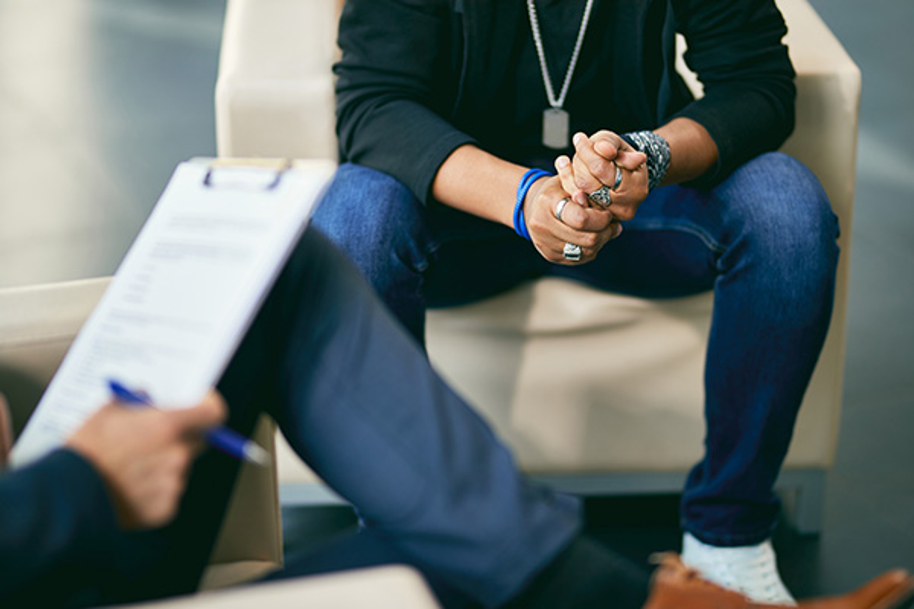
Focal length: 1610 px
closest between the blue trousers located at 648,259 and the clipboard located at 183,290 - The clipboard.
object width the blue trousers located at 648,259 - 0.4 m.
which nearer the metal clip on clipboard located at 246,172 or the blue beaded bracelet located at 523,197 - The metal clip on clipboard.
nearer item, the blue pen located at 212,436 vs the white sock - The blue pen.
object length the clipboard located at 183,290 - 0.3 m.
